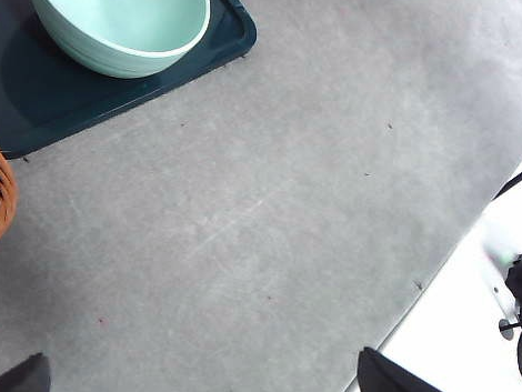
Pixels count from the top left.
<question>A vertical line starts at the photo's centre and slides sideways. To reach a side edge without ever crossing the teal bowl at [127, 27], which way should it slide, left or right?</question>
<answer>Right</answer>
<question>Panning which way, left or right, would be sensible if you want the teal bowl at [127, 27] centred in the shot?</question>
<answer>Left</answer>
